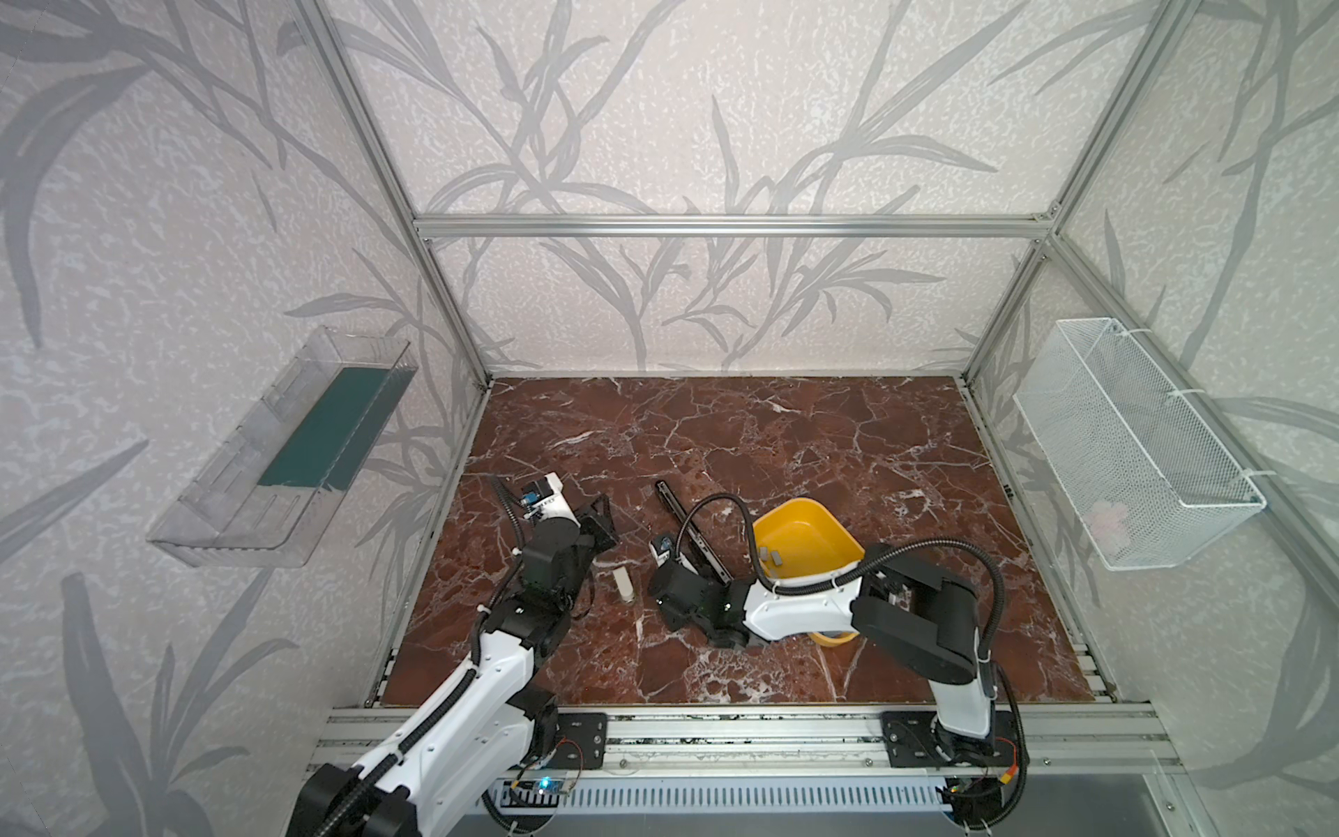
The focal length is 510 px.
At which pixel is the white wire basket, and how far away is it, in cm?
(1137, 495), 78.2 cm
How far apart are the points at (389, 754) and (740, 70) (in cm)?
95.4
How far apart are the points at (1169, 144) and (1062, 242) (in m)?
0.21
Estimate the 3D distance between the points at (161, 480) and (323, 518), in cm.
14.8
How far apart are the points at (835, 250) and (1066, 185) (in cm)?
40.9
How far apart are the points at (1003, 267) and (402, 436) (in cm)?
124.6
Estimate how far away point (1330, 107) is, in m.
0.57
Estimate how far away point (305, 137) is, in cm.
73.1
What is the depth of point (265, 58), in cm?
66.3
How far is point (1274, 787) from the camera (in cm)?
62.5
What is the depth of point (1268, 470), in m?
0.62
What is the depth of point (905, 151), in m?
0.89
